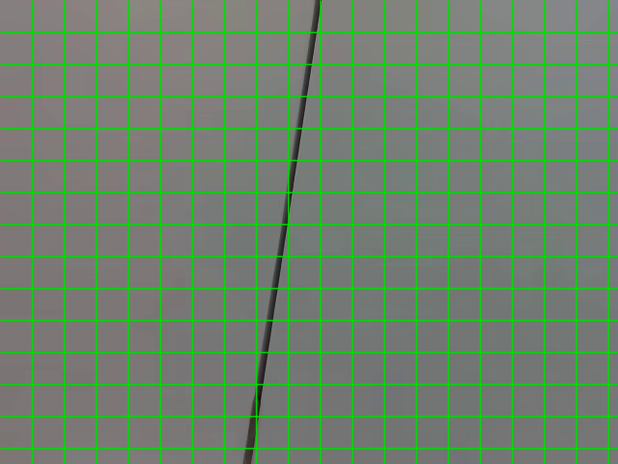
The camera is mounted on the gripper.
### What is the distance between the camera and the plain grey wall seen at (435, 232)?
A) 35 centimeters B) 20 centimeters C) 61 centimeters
A) 35 centimeters

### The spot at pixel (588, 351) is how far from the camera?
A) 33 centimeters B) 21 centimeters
A) 33 centimeters

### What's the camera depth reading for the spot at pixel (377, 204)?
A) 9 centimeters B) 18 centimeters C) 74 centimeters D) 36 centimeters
D) 36 centimeters

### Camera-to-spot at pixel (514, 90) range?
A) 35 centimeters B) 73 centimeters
A) 35 centimeters

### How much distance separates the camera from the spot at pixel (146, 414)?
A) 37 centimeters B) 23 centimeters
A) 37 centimeters

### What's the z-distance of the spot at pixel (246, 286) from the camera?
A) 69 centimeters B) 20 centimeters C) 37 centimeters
C) 37 centimeters

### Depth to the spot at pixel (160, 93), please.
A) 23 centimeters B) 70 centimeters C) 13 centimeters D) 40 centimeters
D) 40 centimeters

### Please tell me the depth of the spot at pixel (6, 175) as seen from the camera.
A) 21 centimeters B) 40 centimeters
B) 40 centimeters

